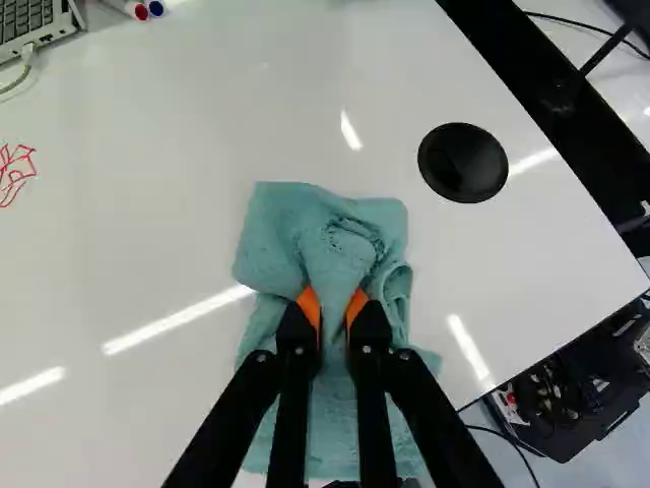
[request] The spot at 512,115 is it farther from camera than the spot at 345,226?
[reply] yes
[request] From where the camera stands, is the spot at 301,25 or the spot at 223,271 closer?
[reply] the spot at 223,271
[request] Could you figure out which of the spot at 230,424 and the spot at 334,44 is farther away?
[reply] the spot at 334,44
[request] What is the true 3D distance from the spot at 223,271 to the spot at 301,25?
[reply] approx. 30 centimeters
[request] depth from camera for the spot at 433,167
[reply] approx. 24 centimeters
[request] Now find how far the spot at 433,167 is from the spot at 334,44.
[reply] approx. 19 centimeters
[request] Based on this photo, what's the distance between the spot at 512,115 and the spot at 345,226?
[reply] approx. 23 centimeters
